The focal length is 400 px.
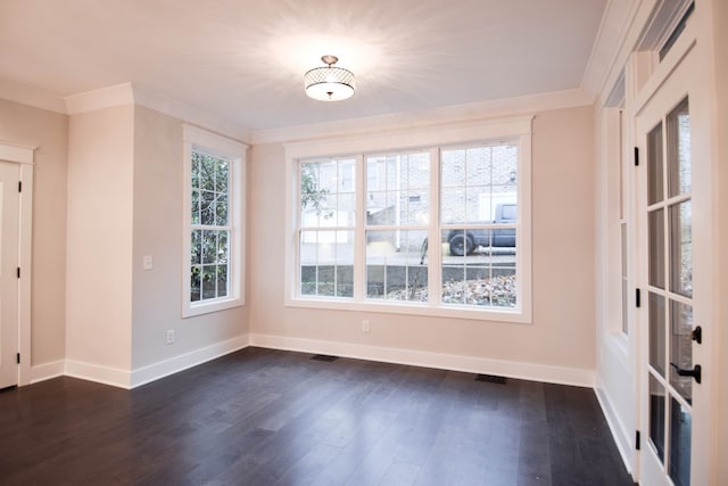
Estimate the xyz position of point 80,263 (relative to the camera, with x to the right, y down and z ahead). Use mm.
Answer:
(-2761, 199, 3867)

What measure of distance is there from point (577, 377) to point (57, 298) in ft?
16.4

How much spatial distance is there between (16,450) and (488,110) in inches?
178

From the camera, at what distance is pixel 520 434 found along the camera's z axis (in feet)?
8.95

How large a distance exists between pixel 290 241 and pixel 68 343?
8.04 ft

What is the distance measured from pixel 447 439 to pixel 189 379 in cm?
250

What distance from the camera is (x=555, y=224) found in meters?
3.76

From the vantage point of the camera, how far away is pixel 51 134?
12.5 feet

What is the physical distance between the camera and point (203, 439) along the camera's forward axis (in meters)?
2.63

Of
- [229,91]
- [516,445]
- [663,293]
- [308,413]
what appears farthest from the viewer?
[229,91]

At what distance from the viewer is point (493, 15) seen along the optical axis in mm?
2445

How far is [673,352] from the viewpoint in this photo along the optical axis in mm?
1718

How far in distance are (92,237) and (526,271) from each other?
417 cm

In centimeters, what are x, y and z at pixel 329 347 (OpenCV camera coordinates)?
(-41, 123, 467)

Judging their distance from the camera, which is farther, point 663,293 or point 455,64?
point 455,64

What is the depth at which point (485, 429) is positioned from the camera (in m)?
2.79

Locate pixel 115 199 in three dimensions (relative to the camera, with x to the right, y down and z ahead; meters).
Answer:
(-2.30, -0.40, 3.68)

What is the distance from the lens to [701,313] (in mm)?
1365

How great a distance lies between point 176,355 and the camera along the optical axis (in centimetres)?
402

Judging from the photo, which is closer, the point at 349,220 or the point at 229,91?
the point at 229,91

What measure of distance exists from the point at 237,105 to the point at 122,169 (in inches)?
48.8

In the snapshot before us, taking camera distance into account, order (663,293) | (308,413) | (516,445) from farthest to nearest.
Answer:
(308,413), (516,445), (663,293)
